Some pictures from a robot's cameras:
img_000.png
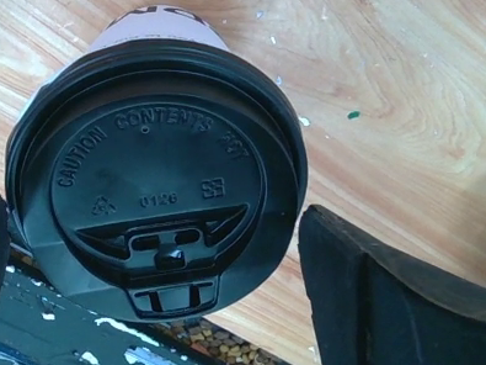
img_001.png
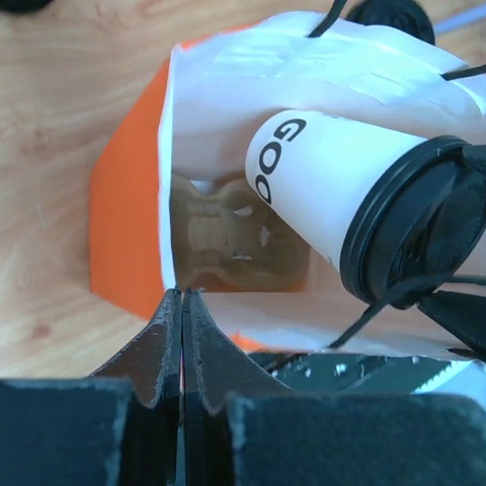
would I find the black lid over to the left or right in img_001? right
